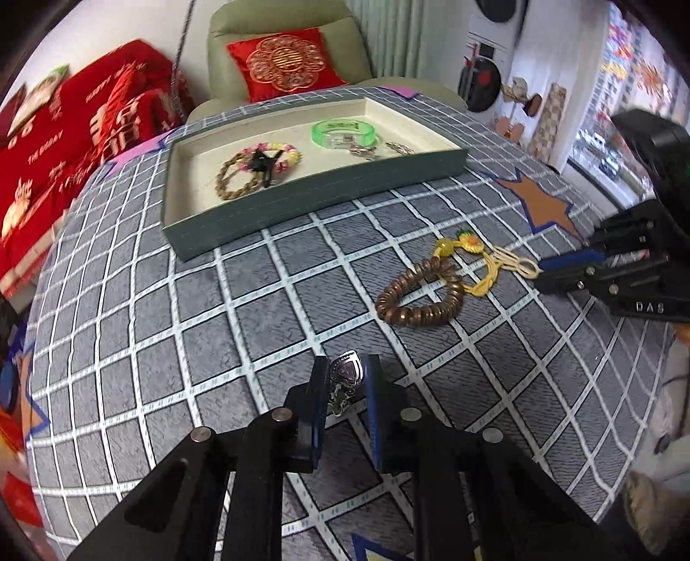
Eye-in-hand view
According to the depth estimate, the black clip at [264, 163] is 205 millimeters from the camera.
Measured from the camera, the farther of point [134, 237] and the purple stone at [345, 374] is point [134, 237].
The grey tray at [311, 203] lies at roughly 194 millimeters from the camera.
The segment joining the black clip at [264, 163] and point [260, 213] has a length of 65 millimeters.
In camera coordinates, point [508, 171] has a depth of 279 millimeters.
